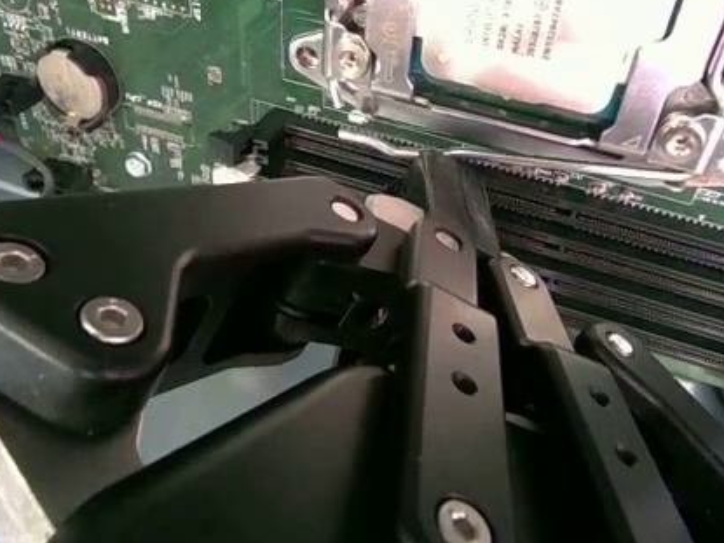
[request] How much distance separates the camera from the metal-framed socket at pixel (360,13)? Round it. Don't use digits.
[reply] six inches
[request] At what distance from the camera does point (463,25) appear? Round it. Don't use digits.
[reply] five inches
[request] Let me know whether point (355,6) is farther from the camera than 2.7 inches.
[reply] yes
